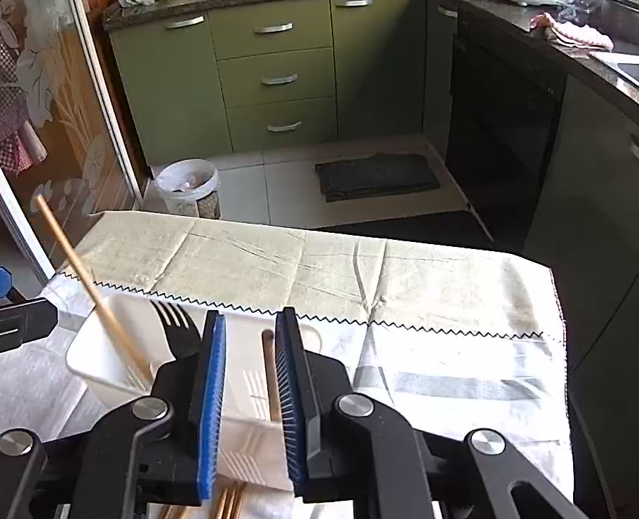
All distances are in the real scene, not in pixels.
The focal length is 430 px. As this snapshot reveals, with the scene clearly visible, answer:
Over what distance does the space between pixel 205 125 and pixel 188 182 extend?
28.1 centimetres

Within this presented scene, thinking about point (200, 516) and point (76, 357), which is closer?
point (76, 357)

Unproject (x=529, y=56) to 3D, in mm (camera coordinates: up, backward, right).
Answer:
(501, -943, 570)

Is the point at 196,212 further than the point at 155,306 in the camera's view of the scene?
Yes

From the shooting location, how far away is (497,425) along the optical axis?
34.0cm

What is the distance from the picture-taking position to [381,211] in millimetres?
1665

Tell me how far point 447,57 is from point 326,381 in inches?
63.93

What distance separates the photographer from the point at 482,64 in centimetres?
120.2

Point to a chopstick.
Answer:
[269,369]

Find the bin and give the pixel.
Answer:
(101, 355)

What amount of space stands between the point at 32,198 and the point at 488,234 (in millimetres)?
1419

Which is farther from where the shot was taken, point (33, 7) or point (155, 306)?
point (33, 7)

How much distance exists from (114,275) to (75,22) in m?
1.192

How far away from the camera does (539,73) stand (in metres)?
0.927

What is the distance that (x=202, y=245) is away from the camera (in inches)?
20.38

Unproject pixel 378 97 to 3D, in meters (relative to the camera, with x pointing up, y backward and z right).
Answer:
(0.685, -1.767, 0.271)

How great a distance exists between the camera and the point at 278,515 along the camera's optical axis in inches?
11.61

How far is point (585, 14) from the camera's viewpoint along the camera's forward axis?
101.7 centimetres

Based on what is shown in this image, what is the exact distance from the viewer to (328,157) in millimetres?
1932
